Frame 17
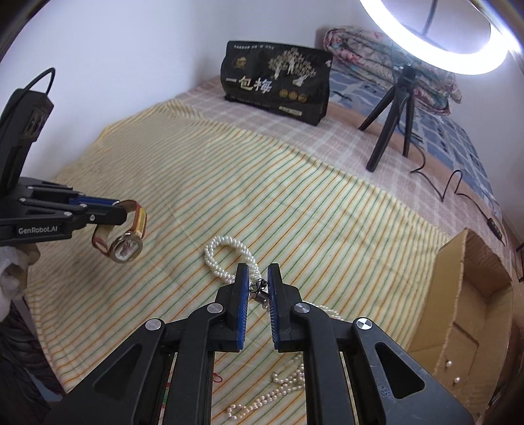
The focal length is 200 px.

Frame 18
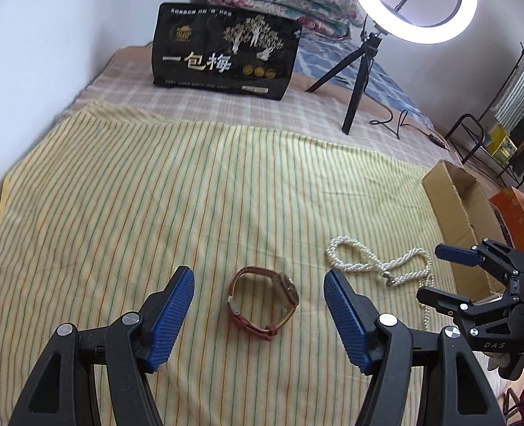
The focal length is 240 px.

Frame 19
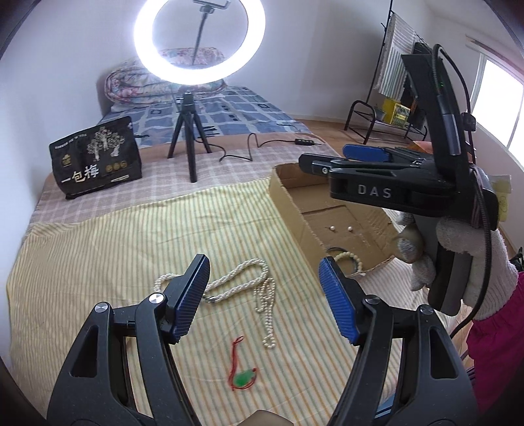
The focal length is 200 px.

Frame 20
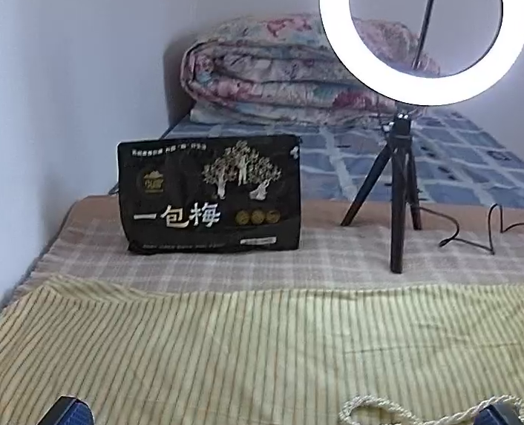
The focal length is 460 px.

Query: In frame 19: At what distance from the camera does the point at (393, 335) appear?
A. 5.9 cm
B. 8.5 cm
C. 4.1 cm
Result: A.
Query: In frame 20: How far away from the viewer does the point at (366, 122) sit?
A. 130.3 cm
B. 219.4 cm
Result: A.
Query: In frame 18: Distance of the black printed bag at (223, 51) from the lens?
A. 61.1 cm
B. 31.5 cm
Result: B.
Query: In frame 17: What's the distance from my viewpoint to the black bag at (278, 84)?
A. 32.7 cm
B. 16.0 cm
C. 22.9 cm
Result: A.
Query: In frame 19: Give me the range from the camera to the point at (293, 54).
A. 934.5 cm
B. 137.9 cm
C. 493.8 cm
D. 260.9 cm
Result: B.
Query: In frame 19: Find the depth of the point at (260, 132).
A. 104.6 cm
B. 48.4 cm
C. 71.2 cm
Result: C.
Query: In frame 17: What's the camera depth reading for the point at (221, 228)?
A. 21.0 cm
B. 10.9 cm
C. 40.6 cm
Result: A.
